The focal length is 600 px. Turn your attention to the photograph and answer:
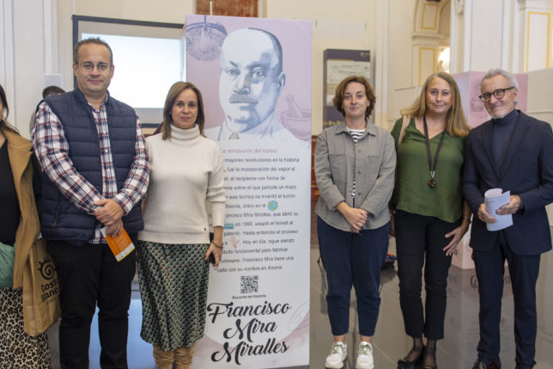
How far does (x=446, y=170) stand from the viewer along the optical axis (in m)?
2.94

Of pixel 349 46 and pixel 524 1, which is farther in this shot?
pixel 349 46

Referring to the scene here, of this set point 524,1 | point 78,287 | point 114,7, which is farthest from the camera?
point 114,7

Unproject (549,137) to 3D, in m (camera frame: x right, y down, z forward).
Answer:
(1.24, -0.21, 2.71)

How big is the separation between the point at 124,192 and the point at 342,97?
1.16 meters

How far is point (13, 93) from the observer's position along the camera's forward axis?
26.2 ft

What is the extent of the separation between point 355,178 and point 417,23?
10232 mm

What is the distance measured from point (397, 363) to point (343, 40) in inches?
431

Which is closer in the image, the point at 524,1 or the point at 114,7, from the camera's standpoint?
the point at 524,1

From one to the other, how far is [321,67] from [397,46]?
1692 millimetres

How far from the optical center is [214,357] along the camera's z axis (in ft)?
10.5

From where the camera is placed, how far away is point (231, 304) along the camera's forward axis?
3189mm

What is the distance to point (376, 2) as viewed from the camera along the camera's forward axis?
13.4 meters

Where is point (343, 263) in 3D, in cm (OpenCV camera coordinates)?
(34, 40, 304)

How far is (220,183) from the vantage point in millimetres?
2841

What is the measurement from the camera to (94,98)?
254cm

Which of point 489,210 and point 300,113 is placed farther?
point 300,113

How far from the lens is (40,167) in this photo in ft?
8.08

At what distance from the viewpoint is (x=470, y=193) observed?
2.85 meters

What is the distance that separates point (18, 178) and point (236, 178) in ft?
3.58

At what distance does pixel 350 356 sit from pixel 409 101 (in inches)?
212

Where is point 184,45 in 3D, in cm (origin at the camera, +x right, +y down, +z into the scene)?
(-47, -72, 314)

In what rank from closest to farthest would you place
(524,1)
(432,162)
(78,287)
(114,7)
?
(78,287) → (432,162) → (524,1) → (114,7)
